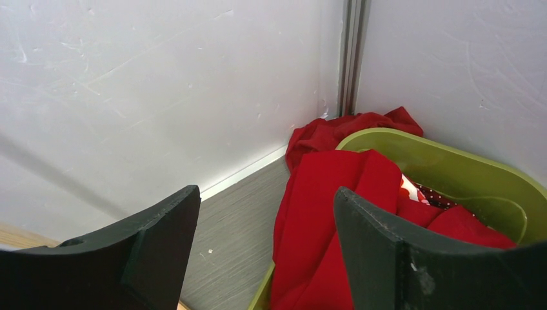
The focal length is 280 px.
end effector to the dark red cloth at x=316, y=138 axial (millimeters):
308
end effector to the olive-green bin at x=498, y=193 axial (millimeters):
124
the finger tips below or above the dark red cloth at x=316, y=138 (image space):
below
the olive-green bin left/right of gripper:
right
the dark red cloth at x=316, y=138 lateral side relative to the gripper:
right
